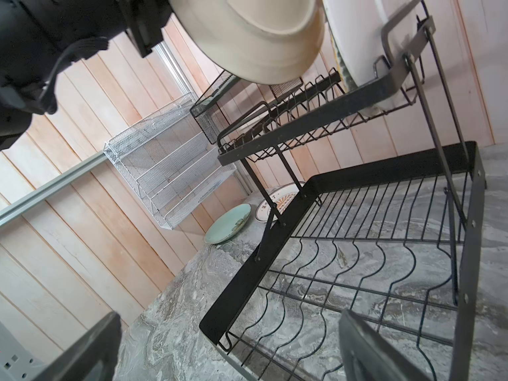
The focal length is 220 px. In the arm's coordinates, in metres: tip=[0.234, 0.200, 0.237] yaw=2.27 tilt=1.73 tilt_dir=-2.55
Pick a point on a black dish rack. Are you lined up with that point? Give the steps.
Black dish rack: at (365, 244)
Going straight down, the gripper lands: below the picture
Offset right in the picture ≈ 0.140 m
Offset up in the picture ≈ 0.263 m
Picture right, in the arm's axes = (cos(yaw), sin(yaw)) = (cos(2.27), sin(2.27)) = (-0.644, 0.765)
Picture up, in the arm's axes = (-sin(yaw), cos(yaw)) = (-0.765, -0.644)
Move = offset right · picture right + offset up · picture up = 0.140 · (-0.644, 0.765) + 0.263 · (-0.765, -0.644) = (-0.291, -0.062) m
Target = tip + move = (0.234, 0.200) + (-0.291, -0.062) = (-0.057, 0.138) m
Distance to move = √((-0.291)² + (-0.062)²) = 0.298 m
Lined up (within 0.02 m)? 0.298 ≥ 0.02, so no
